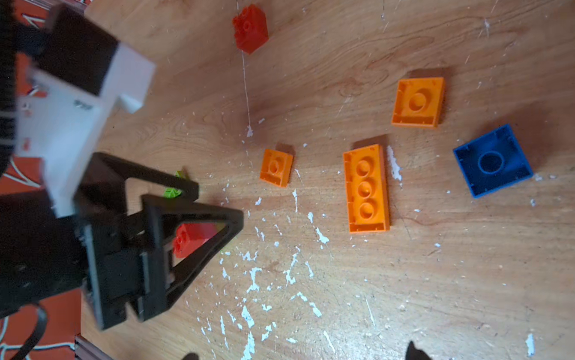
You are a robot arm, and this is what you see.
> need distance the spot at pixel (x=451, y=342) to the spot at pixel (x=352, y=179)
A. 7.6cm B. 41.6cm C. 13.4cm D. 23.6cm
C
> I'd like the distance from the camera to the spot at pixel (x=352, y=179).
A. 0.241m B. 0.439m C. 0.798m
A
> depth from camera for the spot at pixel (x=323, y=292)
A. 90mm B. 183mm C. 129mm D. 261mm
D
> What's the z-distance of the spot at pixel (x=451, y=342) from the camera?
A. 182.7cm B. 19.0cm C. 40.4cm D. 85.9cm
B
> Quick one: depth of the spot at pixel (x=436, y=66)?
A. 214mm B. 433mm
A
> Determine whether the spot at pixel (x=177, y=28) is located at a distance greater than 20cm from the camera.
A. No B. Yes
B
